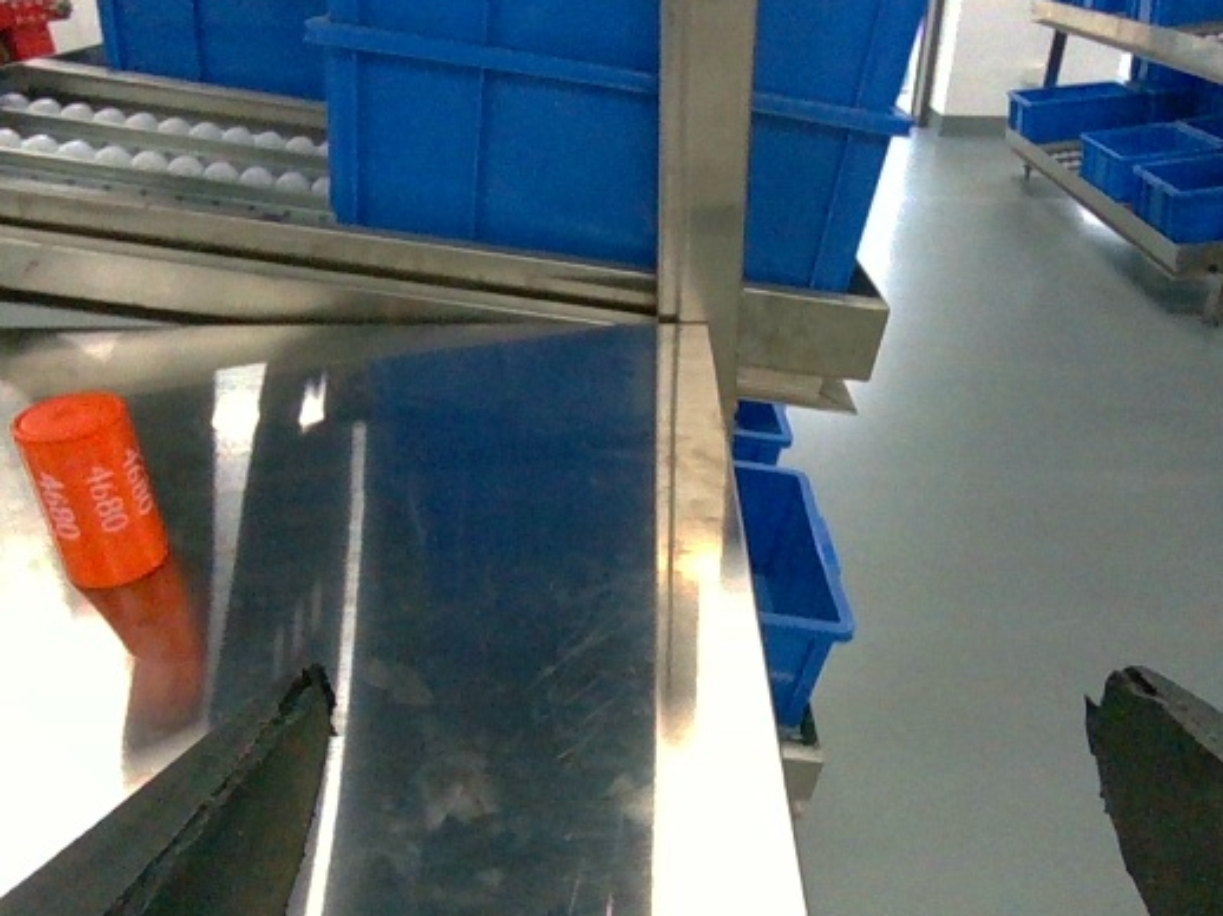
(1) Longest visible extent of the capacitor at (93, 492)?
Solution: about 92 mm
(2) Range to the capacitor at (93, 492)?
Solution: about 422 mm
